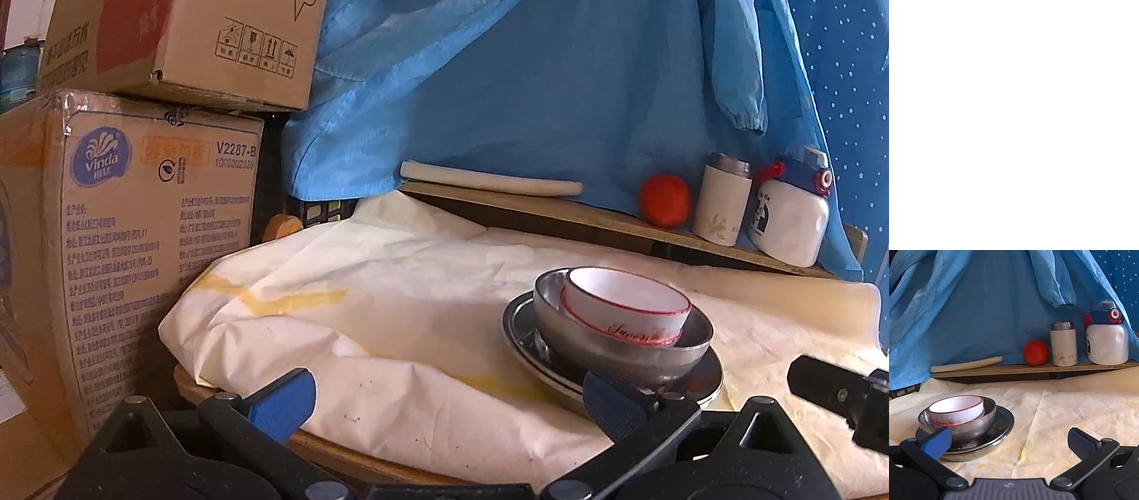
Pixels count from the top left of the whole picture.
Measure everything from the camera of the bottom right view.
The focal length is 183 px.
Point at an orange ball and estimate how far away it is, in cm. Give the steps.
Position in the image: (1035, 352)
Edges: (1033, 340), (1038, 366)
Size in the image = √((1038 - 1033)² + (366 - 340)²) = 26 px
Real size ≈ 7.0 cm
Depth = focal length × real size / size in the image = 183 × 7.0 / 26 = 49.3 cm
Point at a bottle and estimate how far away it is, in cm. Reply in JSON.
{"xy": [1105, 339], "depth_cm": 37.5}
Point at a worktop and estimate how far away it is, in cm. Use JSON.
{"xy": [1093, 411], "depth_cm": 33.0}
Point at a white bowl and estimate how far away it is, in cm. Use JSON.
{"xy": [958, 411], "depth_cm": 23.9}
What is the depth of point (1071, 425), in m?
0.29
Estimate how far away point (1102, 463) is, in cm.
6.5
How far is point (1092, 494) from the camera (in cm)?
4.6
